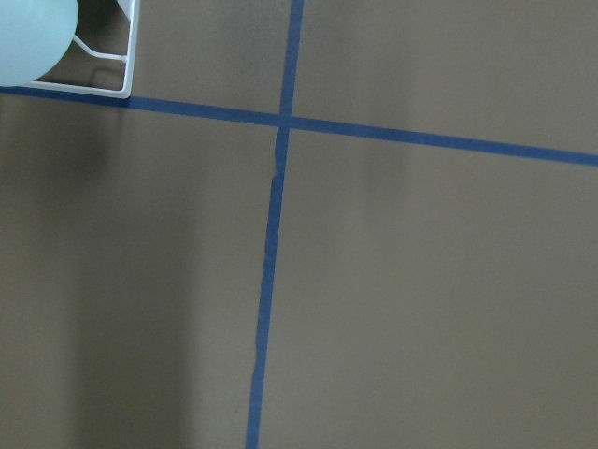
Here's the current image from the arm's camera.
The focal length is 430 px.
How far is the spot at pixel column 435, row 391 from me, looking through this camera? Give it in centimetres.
approximately 36.1 cm
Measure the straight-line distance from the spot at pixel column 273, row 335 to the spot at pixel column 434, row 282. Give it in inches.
approximately 5.5 in
